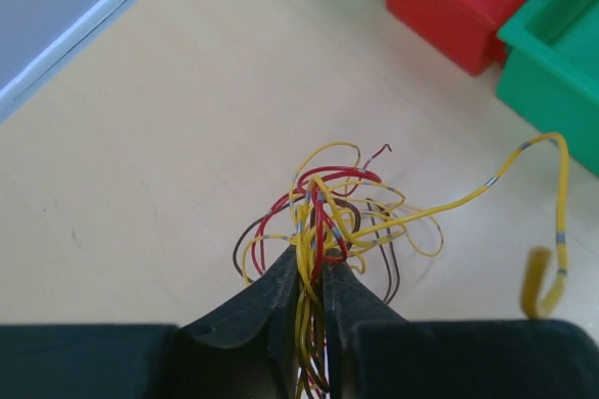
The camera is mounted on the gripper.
Q: On which side, left or right, of the fingers is the red bin at (454, 2)?
A: right
B: left
A: A
Q: Tell me whether the jaws would still fall short of the red bin at (454, 2) once pushed 7.7 cm along their axis.
A: Yes
B: No
A: A
